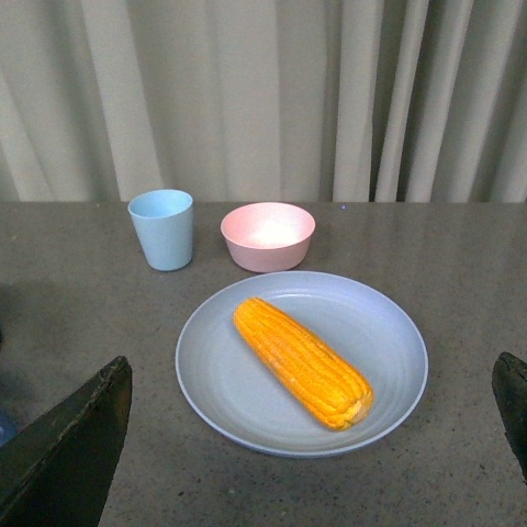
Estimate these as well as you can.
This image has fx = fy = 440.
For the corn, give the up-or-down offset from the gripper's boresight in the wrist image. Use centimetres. 17.5 centimeters down
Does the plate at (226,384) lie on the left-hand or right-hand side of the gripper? left
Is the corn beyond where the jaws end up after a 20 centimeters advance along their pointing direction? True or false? false
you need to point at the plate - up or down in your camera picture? down
